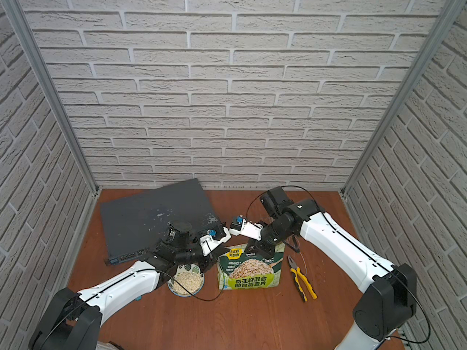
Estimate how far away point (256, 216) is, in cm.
113.5
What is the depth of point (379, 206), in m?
1.04
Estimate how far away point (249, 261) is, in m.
0.85
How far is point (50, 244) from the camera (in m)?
0.94
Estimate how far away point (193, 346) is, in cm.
81.1
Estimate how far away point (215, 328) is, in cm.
84.4
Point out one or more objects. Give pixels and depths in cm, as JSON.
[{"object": "yellow black pliers", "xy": [296, 271], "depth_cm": 95.4}]
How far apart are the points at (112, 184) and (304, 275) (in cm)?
93.0
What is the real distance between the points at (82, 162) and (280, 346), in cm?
102.5
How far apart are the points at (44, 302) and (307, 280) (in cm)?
91.9
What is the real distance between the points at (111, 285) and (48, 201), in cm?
57.8
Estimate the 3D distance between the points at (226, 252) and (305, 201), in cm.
29.6
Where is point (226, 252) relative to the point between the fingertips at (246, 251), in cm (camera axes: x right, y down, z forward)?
-6.3, 0.1, -1.6
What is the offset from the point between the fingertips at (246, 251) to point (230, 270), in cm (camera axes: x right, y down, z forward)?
-4.7, 6.2, 1.5
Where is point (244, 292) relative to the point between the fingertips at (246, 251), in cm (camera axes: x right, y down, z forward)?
0.8, 15.4, 9.0
